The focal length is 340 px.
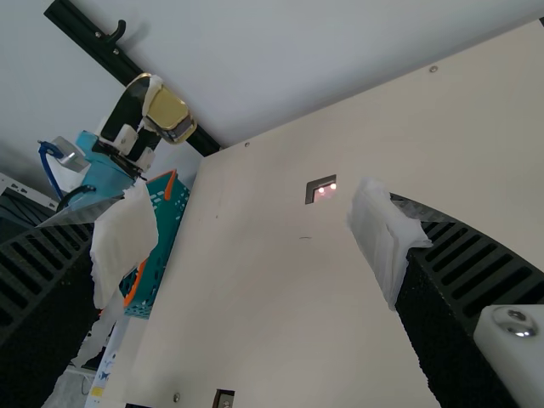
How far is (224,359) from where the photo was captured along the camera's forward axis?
21.13 inches

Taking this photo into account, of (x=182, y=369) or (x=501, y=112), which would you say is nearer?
(x=501, y=112)

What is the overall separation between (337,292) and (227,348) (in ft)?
0.691

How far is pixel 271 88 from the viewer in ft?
2.517

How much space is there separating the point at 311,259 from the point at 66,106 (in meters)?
0.802

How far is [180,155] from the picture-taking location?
0.993 meters

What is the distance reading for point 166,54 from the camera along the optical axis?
0.732m

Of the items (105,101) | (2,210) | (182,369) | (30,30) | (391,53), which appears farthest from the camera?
(2,210)

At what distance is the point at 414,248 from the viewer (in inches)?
3.39

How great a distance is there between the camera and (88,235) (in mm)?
87

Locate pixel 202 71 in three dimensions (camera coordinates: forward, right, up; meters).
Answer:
(0.755, -0.159, 0.299)

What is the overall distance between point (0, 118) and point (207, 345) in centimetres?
95.0

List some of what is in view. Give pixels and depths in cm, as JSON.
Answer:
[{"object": "teal basket", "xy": [164, 246], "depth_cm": 77.8}]

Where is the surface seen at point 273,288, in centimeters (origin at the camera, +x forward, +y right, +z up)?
(55.4, 0.1, -14.1)

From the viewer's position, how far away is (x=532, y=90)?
1.536 ft

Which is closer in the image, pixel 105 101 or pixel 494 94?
pixel 494 94

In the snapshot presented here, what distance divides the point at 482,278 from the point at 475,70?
598 mm

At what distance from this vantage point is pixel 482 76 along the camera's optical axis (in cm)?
52.9
